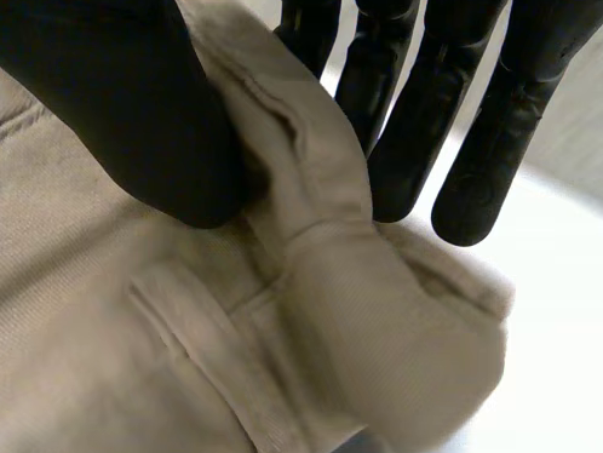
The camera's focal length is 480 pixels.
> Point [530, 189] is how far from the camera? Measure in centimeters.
46.0 cm
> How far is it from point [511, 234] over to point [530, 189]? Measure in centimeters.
14.3 cm
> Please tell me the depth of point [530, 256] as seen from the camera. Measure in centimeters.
32.2 cm
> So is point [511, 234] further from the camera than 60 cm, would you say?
no
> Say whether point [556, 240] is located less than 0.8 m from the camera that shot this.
yes
